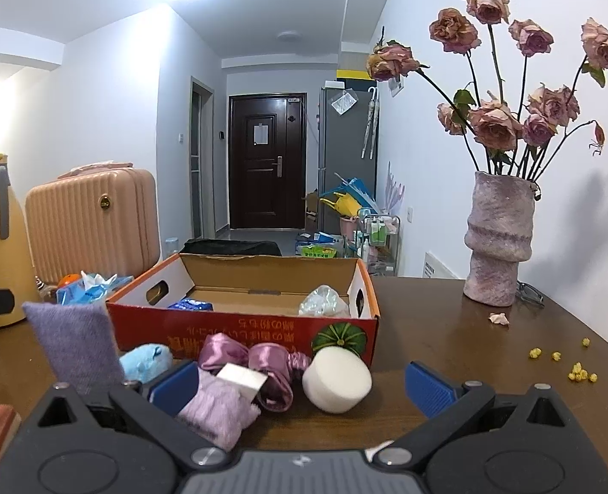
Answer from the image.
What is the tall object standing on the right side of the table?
It is a vase holding dried-looking pink roses.
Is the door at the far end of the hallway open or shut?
The door at the far end of the hallway is shut.
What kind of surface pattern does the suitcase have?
The suitcase has a pattern of raised ridges running down its shell.
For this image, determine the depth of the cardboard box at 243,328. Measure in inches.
12.8 inches
